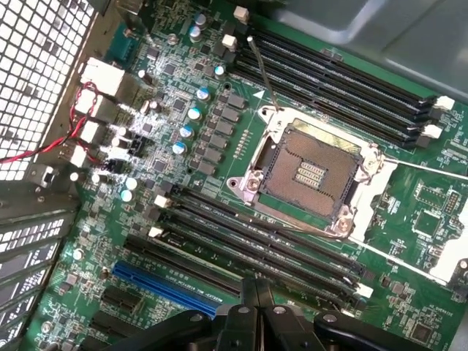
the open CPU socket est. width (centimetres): 9
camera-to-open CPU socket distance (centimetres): 21
